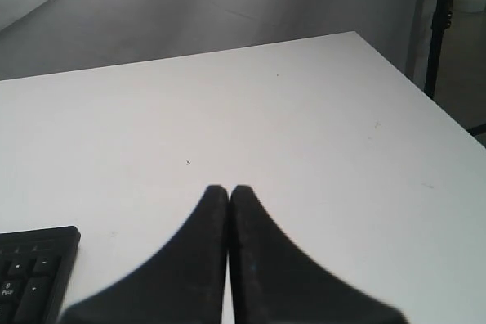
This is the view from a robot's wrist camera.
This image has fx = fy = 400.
**Question:** gripper to the keyboard at (16, 273): go left or go right?
**Answer:** left

**Question:** Using the camera on the wrist, should the hand be nudged up or down to point right at the keyboard at (16, 273)?
**Answer:** down

**Question:** Still short of the keyboard at (16, 273) after the jaws advance 7 cm straight ahead?
**Answer:** yep

